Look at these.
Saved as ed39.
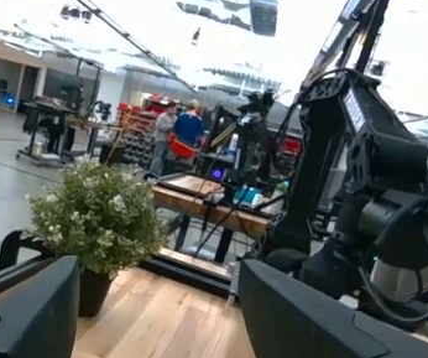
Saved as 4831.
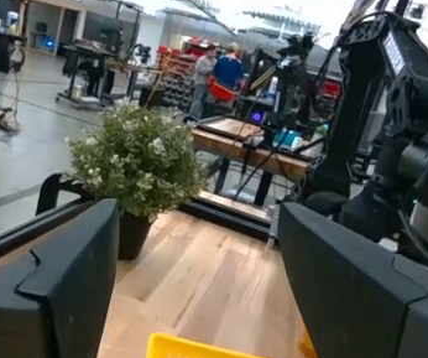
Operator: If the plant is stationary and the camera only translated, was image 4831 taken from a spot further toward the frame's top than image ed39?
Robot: No
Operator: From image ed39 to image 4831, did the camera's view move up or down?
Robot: Down
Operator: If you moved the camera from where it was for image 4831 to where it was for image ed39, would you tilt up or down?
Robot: Up
